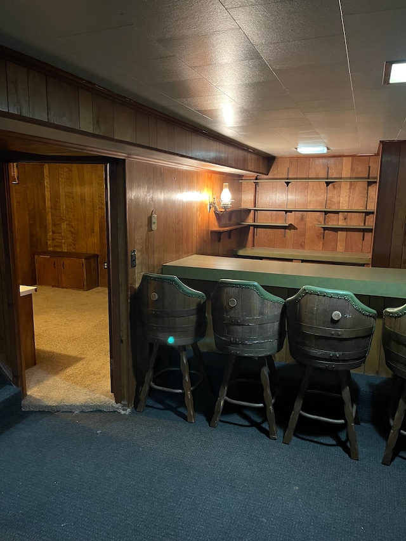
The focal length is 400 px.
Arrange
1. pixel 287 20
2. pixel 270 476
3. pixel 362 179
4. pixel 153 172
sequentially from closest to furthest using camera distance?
pixel 287 20
pixel 270 476
pixel 153 172
pixel 362 179

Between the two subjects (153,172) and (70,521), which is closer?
(70,521)

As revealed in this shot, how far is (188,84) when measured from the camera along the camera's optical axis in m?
1.93

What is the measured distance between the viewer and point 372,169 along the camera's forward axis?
5254mm

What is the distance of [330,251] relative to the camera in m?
5.65

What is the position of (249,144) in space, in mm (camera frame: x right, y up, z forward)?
(474, 1283, 4109)

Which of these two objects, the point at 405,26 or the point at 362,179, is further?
the point at 362,179

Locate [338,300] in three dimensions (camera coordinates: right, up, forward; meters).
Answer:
(0.77, -0.17, 2.29)

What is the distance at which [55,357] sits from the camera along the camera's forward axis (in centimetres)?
386

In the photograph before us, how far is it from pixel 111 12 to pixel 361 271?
2.51 meters

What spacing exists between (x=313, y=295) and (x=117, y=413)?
166cm

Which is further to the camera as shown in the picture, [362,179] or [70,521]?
[362,179]

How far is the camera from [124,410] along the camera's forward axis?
2.97 meters

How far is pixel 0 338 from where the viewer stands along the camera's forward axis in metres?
3.04

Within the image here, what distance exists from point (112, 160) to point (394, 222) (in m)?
2.66

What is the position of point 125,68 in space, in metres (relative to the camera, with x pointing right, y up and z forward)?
(-0.33, 0.85, 1.71)

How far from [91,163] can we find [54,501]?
2069mm

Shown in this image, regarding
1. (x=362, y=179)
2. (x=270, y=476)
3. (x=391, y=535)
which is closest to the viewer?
(x=391, y=535)

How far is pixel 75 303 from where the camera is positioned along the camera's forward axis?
5.67 metres

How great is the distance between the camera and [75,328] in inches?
184

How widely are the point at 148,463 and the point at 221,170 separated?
303 centimetres

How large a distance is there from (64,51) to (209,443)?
226cm

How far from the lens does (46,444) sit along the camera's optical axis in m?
2.55
